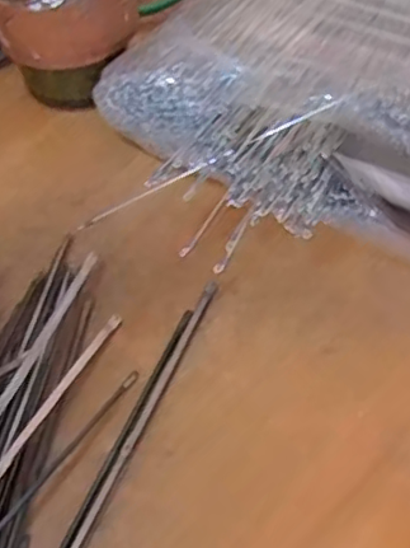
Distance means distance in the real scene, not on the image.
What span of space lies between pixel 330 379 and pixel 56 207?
0.171m

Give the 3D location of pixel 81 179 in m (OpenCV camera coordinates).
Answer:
(-0.069, -0.052, 0.397)

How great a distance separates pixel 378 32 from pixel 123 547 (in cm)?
26.3

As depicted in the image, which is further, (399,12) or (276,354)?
(399,12)

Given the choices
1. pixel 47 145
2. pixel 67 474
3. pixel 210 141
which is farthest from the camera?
pixel 47 145

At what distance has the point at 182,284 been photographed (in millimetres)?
352

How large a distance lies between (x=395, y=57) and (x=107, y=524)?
243 mm

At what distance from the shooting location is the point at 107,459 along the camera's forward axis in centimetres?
30.3

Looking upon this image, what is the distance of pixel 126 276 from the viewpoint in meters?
0.359

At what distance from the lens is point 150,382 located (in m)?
0.321

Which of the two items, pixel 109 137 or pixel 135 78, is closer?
pixel 135 78

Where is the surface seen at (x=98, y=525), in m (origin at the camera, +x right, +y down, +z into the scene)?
(-0.043, 0.101, 0.289)

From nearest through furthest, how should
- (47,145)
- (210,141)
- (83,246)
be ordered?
(210,141)
(83,246)
(47,145)

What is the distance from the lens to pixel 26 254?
364 mm

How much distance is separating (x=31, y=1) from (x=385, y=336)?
0.236 metres

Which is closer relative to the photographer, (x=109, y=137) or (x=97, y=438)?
(x=97, y=438)

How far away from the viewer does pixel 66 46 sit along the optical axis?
1.238ft

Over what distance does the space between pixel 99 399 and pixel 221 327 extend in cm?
6.5

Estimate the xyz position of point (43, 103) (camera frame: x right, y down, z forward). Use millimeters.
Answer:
(-97, -102, 424)

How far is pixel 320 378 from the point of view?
321 mm

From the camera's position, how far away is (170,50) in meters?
0.348

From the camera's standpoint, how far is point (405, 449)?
0.300 metres

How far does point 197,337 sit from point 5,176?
6.03 inches
